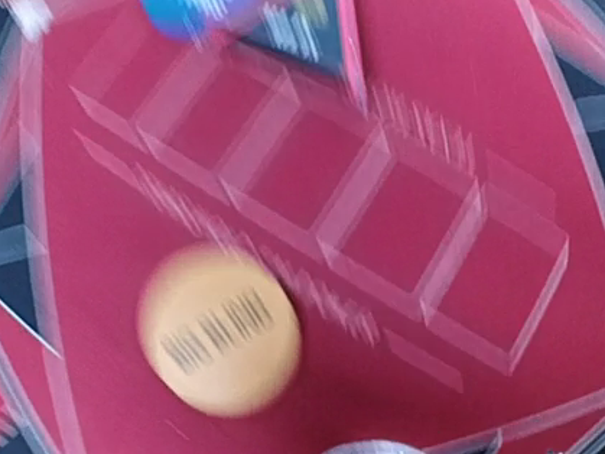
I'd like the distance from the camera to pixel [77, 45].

7.2in.

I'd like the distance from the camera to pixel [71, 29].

7.3in.

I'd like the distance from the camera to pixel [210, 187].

6.6in.

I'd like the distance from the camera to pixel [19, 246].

6.6in.

